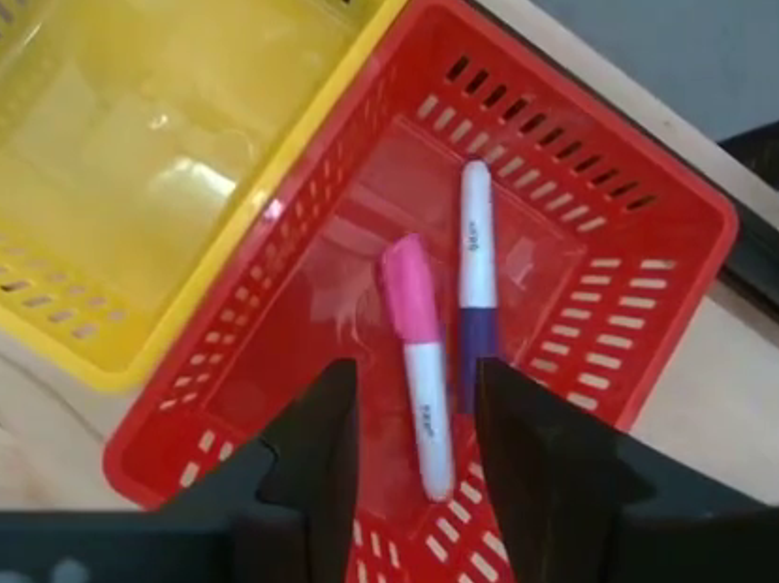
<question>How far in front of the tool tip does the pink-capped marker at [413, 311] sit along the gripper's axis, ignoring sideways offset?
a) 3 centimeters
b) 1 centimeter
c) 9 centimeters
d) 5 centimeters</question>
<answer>c</answer>
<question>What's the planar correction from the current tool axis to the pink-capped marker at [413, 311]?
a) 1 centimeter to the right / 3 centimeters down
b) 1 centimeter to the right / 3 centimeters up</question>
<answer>a</answer>
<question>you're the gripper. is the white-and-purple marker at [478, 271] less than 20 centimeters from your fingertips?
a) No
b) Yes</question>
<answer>b</answer>
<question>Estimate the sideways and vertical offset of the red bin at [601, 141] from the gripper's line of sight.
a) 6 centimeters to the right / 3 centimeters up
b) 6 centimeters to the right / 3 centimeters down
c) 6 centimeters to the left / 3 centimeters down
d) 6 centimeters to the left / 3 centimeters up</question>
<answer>a</answer>
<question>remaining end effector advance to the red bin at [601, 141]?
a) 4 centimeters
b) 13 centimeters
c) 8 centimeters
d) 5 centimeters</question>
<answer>c</answer>
